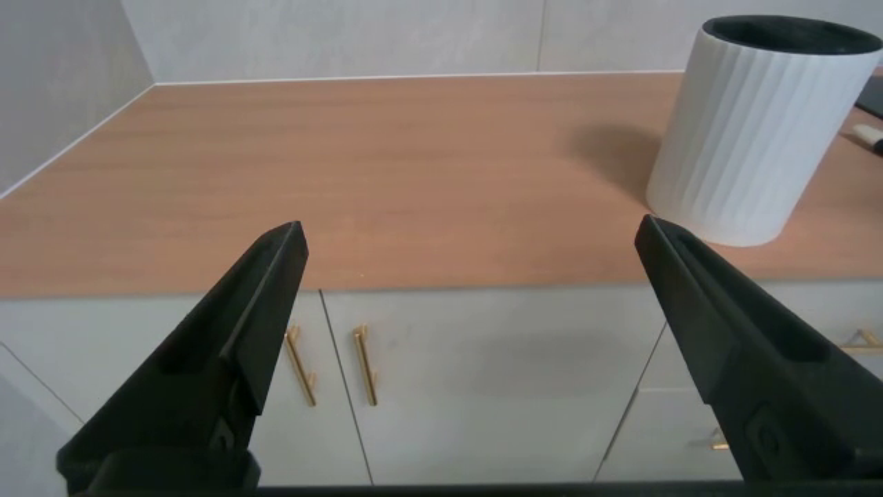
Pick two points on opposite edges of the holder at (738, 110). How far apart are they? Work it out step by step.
Physical span ≈ 14.0 cm
Edge pixels: (683, 81), (822, 155)
Apparent span = sqrt((822 - 683)^2 + (155 - 81)^2) = 157 px
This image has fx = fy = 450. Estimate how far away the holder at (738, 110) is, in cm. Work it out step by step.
Distance from the camera = focal length * physical span / apparent span = 450 * 14.0 / 157 = 40.1 cm
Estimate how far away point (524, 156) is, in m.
0.62
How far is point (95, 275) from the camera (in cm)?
44.0
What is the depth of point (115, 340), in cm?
48.7
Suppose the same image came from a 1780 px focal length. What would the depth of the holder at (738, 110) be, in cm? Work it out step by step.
Distance from the camera = focal length * physical span / apparent span = 1780 * 14.0 / 157 = 158.7 cm
